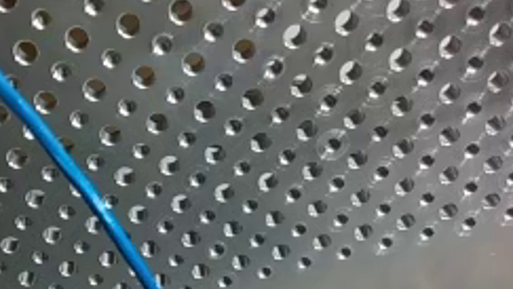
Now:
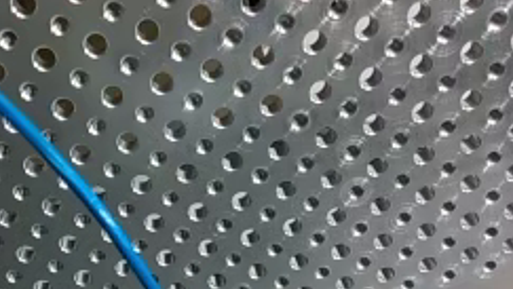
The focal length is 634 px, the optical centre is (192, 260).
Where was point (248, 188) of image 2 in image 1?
[221, 140]
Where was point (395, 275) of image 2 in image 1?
[373, 232]
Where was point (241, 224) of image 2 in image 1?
[215, 179]
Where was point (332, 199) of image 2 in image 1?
[309, 150]
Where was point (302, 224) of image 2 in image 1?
[278, 179]
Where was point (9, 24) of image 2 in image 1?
out of view
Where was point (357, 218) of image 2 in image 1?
[334, 172]
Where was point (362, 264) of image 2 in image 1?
[339, 222]
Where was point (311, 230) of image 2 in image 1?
[287, 186]
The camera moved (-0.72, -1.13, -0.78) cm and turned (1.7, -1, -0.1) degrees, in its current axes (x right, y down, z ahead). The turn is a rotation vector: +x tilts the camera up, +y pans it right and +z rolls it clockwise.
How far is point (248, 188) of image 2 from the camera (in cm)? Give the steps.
Same point in image 1: (221, 140)
Lens distortion: small
Without the rotation = (221, 140) rotated by (-1.7, 1, 0.1) degrees = (232, 159)
Disparity in y = 159 - 188 = -29 px
Pixels from centre = 159 - 260 = -101 px
Depth = (focal length * move down - pixels from centre * move ahead) / disparity = (634 * (-1.13) - (-101) * (-0.78)) / (-29) = (-716.42 - 78.78) / (-29) = -795.2 / (-29) = 27.4 cm
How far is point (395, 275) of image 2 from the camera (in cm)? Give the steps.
Same point in image 1: (373, 232)
Lens distortion: small
Without the rotation = (373, 232) rotated by (-1.7, 1, 0.1) degrees = (385, 251)
Disparity in y = 251 - 275 = -24 px
Pixels from centre = 251 - 260 = -9 px
Depth = (focal length * move down - pixels from centre * move ahead) / disparity = (634 * (-1.13) - (-9) * (-0.78)) / (-24) = (-716.42 - 7.02) / (-24) = -723.44 / (-24) = 30.1 cm
